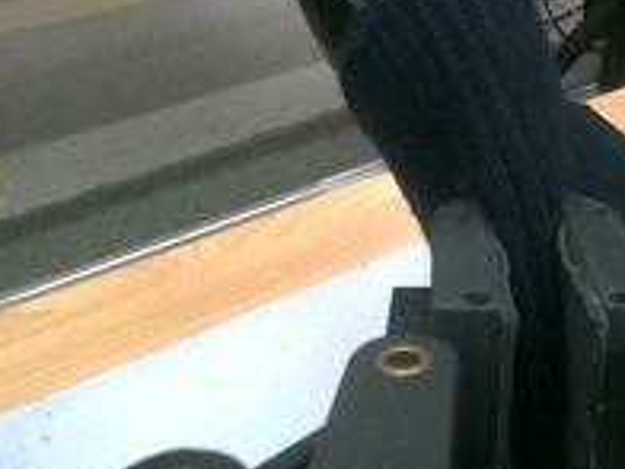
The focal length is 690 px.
How far does the camera sit from the spot at (365, 161)? 148.9 cm
is the camera less than 20 cm away from the spot at (100, 327)
Reply YES or NO. NO
Depth reading at the spot at (581, 333)? 8.0 cm
depth of the spot at (253, 320) relative to the spot at (499, 84), how much more 33.7 cm
How far is the spot at (100, 327) to the spot at (581, 333)? 43.3 cm
Give the depth of the spot at (253, 387) relative to the camera. 40.9 cm
how far apart the spot at (499, 84) and the spot at (253, 320) 35.1 cm
Distance between the spot at (208, 288) and the spot at (253, 387) please 10.2 cm
